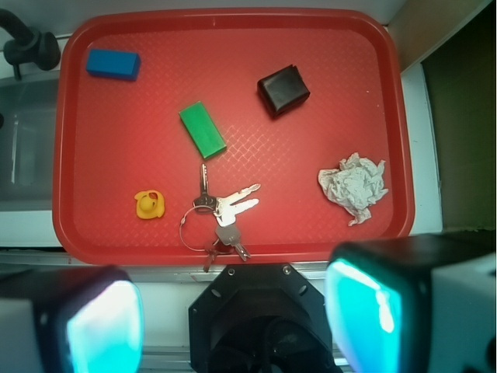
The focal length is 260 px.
The block: how long? In inches, please.
Answer:
2.6 inches
Could you work out the distance between the block near (112,64) and the faucet near (27,47)? In inches, please.
Answer:
4.2 inches
Report the depth value at the keys. In inches, please.
Answer:
11.4 inches
